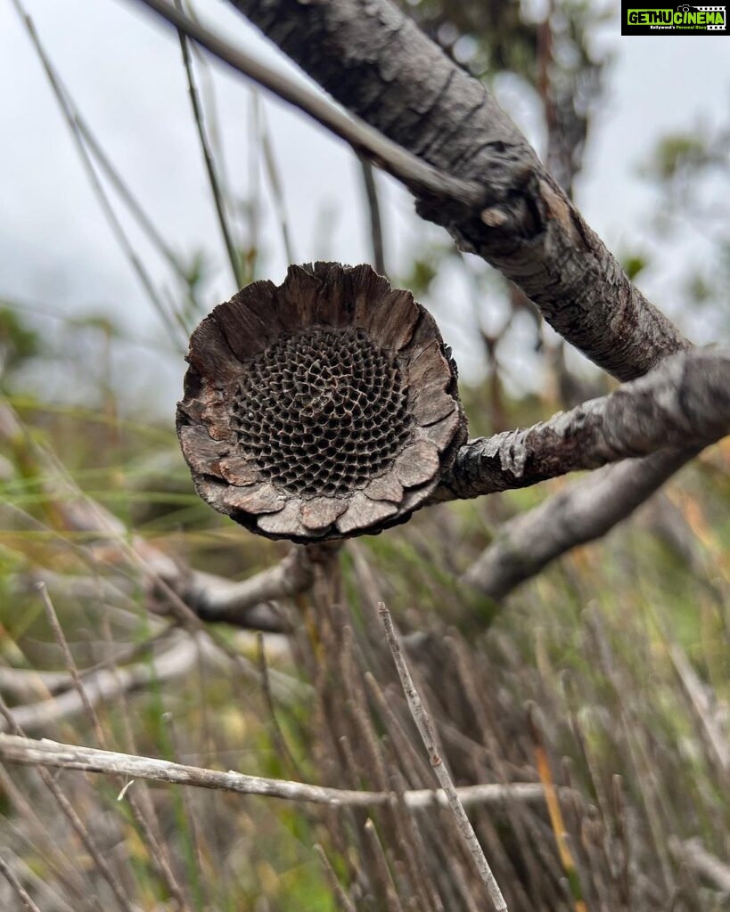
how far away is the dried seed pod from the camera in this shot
7.2 inches

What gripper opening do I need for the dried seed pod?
2.0 inches

